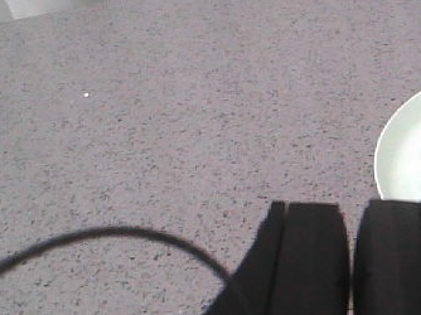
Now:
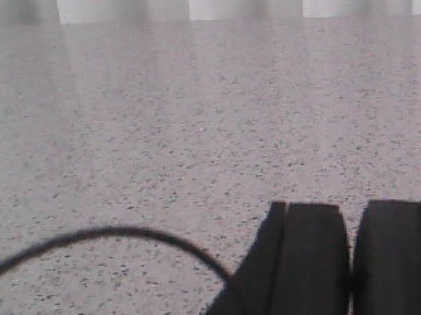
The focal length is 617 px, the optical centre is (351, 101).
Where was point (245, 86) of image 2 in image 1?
[91, 128]
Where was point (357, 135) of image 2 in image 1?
[220, 192]
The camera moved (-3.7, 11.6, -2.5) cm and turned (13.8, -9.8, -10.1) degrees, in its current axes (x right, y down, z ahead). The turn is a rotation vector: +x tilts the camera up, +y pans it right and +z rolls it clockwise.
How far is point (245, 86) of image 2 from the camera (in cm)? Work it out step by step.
Match in image 1: (91, 128)
Lens distortion: small
Corrected for the turn = (91, 128) rotated by (-13.8, 9.8, 10.1) degrees = (188, 238)
Parallax in y = 238 − 86 = 152 px
Pixels from centre = 238 − 101 = 137 px
Depth = (focal length × move down − pixels from centre × move ahead) ÷ parallax = (617 × 11.6 − 137 × (-2.5)) ÷ 152 = (7157.2 − (-342.5)) ÷ 152 = 7499.7 ÷ 152 = 49.3 cm
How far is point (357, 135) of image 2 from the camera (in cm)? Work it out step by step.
Match in image 1: (220, 192)
Lens distortion: small
Corrected for the turn = (220, 192) rotated by (-13.8, 9.8, 10.1) degrees = (295, 331)
Parallax in y = 331 − 135 = 196 px
Pixels from centre = 331 − 101 = 230 px
Depth = (focal length × move down − pixels from centre × move ahead) ÷ parallax = (617 × 11.6 − 230 × (-2.5)) ÷ 196 = (7157.2 − (-575)) ÷ 196 = 7732.2 ÷ 196 = 39.4 cm
